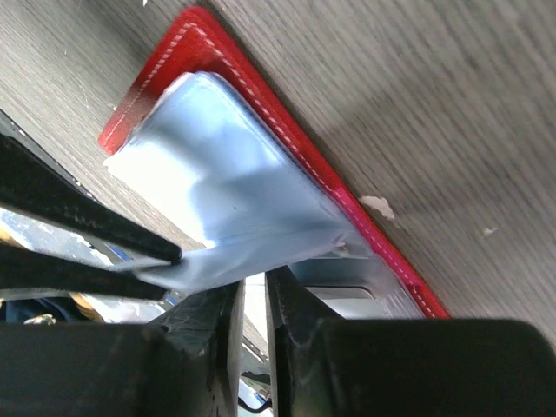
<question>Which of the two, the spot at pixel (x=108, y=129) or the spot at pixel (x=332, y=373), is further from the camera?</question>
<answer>the spot at pixel (x=108, y=129)</answer>
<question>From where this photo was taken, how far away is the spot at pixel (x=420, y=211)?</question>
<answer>0.098 meters</answer>
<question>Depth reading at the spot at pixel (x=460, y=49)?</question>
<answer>0.067 meters</answer>
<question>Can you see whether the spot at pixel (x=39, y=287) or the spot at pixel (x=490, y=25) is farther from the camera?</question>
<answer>the spot at pixel (x=39, y=287)</answer>
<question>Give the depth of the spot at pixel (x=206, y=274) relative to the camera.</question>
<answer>0.112 meters</answer>
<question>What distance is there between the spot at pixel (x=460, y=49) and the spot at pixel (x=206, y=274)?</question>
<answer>0.084 meters</answer>
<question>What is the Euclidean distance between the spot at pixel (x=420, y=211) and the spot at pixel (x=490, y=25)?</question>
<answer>0.047 meters</answer>
